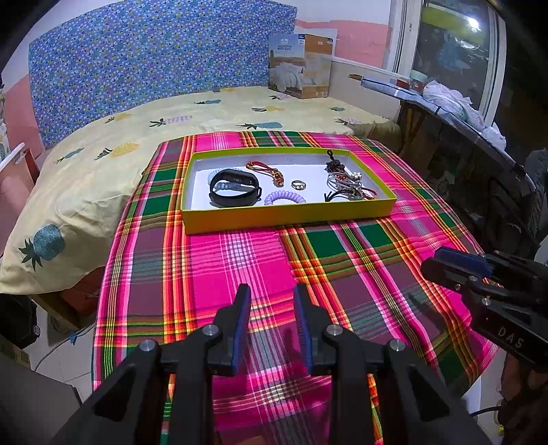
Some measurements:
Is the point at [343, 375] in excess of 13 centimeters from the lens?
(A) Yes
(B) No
B
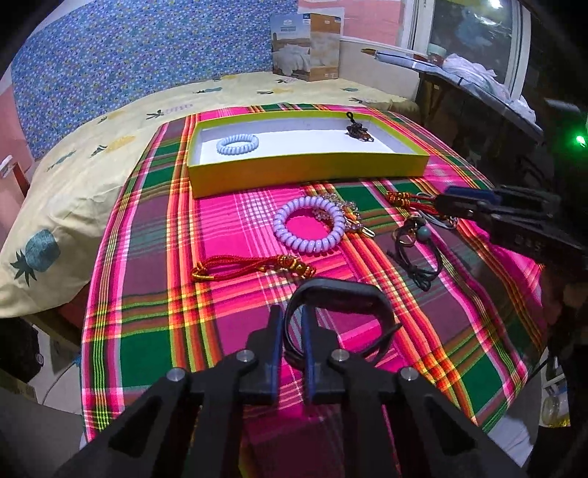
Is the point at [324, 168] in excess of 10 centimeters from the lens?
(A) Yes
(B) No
A
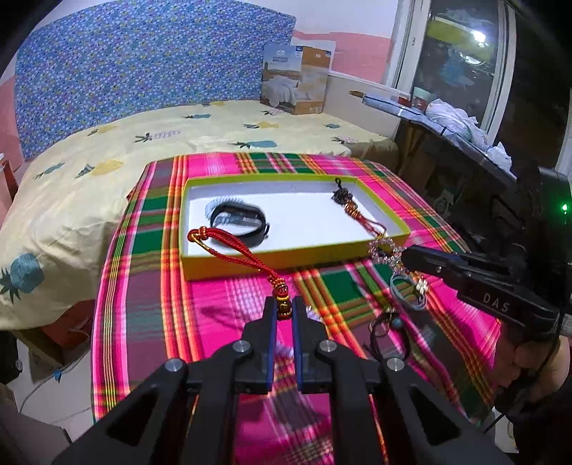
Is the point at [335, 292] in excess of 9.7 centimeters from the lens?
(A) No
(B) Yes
B
